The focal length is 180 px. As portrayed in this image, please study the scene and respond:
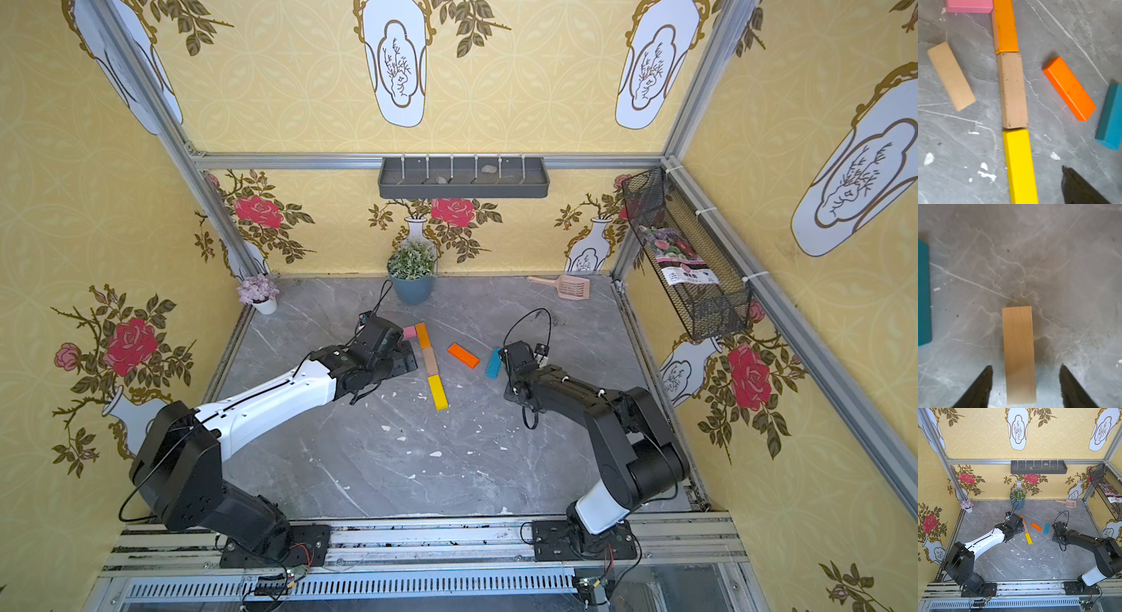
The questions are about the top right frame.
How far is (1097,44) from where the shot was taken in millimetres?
334

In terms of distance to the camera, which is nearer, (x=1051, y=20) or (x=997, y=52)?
(x=997, y=52)

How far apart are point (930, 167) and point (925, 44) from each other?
13.4 cm

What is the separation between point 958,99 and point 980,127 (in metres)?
0.045

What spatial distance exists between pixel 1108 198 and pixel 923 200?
0.843 feet

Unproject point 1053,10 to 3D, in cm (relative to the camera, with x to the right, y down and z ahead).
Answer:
(5.1, -13.5, 29.4)

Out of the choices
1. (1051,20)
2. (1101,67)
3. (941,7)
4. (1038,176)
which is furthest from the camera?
(1101,67)

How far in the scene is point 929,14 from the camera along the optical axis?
0.648ft

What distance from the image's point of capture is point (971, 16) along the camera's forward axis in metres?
0.225

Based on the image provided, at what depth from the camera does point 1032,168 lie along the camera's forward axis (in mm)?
243

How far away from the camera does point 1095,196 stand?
8.7 cm

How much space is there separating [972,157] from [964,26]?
0.503ft

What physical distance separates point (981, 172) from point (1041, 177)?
82 mm

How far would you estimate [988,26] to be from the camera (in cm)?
23.7

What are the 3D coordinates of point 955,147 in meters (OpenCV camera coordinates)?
(-0.075, 0.049, 0.211)

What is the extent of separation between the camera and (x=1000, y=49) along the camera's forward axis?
230 millimetres

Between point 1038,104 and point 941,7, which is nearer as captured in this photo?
point 941,7

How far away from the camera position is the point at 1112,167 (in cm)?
32.9

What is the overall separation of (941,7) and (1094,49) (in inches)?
9.86

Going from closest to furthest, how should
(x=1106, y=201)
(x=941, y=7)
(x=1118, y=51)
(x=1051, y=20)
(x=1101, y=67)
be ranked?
(x=1106, y=201) < (x=941, y=7) < (x=1051, y=20) < (x=1101, y=67) < (x=1118, y=51)

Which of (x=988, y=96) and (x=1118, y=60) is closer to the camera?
(x=988, y=96)

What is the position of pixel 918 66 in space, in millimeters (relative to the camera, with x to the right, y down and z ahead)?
(-117, -38, 191)

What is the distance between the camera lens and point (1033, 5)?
275 mm
